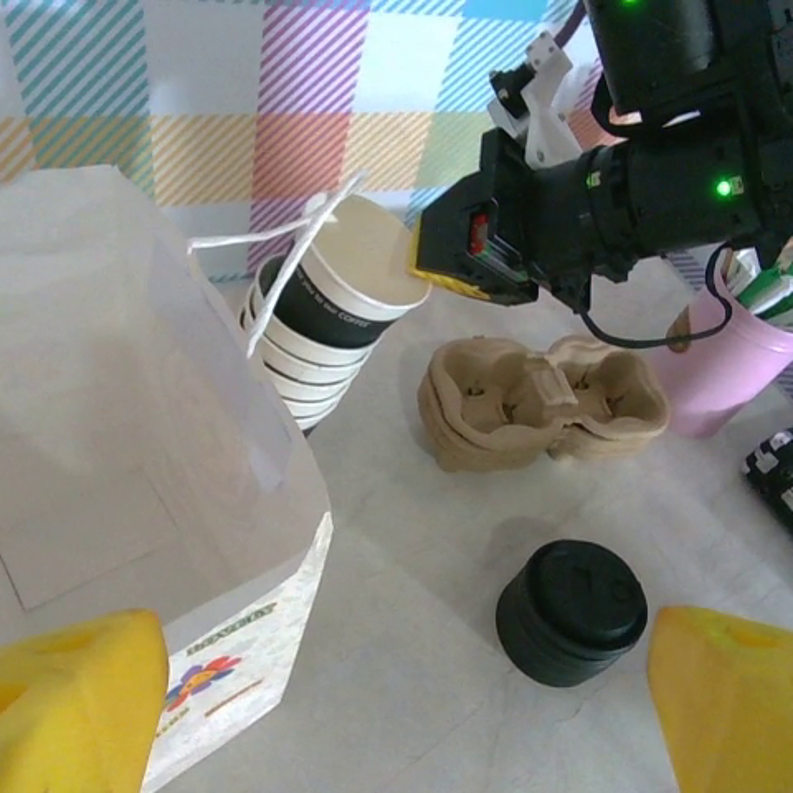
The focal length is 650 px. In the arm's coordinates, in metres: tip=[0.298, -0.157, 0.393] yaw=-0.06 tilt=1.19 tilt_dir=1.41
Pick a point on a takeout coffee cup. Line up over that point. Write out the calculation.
Takeout coffee cup: pixel (354, 291)
Going straight down, the gripper lands: below the picture
Offset right in the picture ≈ 0.008 m
Offset up in the picture ≈ 0.239 m
Picture right, in the arm's axes = (cos(yaw), sin(yaw)) = (cos(-0.06), sin(-0.06)) = (0.998, -0.060)
Picture up, in the arm's axes = (-sin(yaw), cos(yaw)) = (0.060, 0.998)
Move = offset right · picture right + offset up · picture up = 0.008 · (0.998, -0.060) + 0.239 · (0.060, 0.998) = (0.022, 0.238) m
Target = tip + move = (0.298, -0.157) + (0.022, 0.238) = (0.320, 0.081) m
Length of the move = √(0.022² + 0.238²) = 0.239 m
Lined up to begin with (within 0.02 m)? 0.239 ≥ 0.02, so no
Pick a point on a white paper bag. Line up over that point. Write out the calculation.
White paper bag: pixel (80, 432)
Going straight down, the gripper lands: below the picture
Offset right in the picture ≈ -0.148 m
Offset up in the picture ≈ 0.235 m
Picture right, in the arm's axes = (cos(yaw), sin(yaw)) = (cos(-0.06), sin(-0.06)) = (0.998, -0.060)
Picture up, in the arm's axes = (-sin(yaw), cos(yaw)) = (0.060, 0.998)
Move = offset right · picture right + offset up · picture up = -0.148 · (0.998, -0.060) + 0.235 · (0.060, 0.998) = (-0.134, 0.243) m
Target = tip + move = (0.298, -0.157) + (-0.134, 0.243) = (0.164, 0.086) m
Length of the move = √((-0.134)² + 0.243²) = 0.277 m
Lined up to begin with (within 0.02 m)? 0.277 ≥ 0.02, so no
